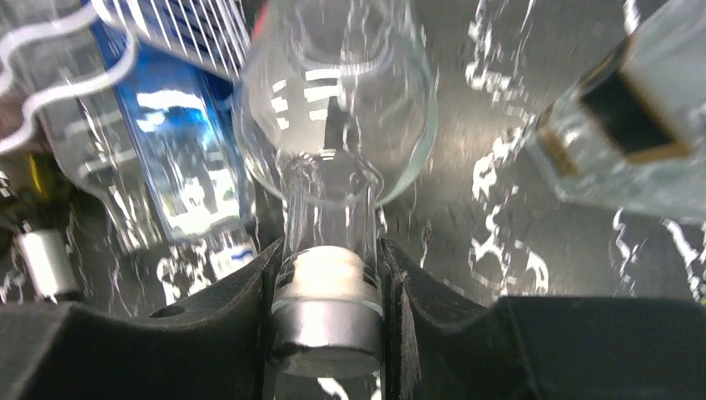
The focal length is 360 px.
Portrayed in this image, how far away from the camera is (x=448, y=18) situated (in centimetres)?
25.9

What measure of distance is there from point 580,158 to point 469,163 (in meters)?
0.096

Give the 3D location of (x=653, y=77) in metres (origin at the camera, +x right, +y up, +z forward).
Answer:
(0.077, 0.032, 0.092)

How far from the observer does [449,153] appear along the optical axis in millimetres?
264

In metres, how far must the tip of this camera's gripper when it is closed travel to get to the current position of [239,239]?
0.129

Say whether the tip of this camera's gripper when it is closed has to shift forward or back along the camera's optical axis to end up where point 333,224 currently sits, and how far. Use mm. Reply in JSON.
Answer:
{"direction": "back", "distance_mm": 38}

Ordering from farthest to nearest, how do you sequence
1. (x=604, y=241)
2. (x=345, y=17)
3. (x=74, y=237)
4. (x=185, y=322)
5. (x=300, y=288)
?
(x=74, y=237)
(x=604, y=241)
(x=345, y=17)
(x=300, y=288)
(x=185, y=322)

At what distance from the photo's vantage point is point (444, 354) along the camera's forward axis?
51 mm

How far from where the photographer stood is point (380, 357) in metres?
0.094

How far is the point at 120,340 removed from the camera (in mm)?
40

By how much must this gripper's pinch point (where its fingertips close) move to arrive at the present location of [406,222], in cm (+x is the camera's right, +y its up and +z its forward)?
(4.8, 0.4, 12.4)

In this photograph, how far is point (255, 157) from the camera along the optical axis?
0.477 ft

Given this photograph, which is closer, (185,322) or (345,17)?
(185,322)

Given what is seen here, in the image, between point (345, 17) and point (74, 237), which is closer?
point (345, 17)

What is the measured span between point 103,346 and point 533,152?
255 mm

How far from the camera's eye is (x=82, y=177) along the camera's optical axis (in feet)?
1.072

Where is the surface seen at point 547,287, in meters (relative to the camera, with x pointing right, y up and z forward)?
(0.136, -0.058, 0.251)

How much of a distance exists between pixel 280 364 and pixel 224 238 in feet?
0.565

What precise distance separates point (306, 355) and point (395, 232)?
192mm

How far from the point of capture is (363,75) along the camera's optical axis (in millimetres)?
130

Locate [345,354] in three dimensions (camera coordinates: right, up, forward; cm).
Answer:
(-0.2, -3.8, 9.0)

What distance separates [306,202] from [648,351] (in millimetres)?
98

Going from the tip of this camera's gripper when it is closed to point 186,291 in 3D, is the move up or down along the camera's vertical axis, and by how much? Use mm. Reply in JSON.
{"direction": "down", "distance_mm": 60}

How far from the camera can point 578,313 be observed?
3.3 cm

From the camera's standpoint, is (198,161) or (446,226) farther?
(446,226)

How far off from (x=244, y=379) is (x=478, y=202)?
0.219 m

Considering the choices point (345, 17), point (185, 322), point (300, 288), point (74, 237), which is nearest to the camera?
point (185, 322)
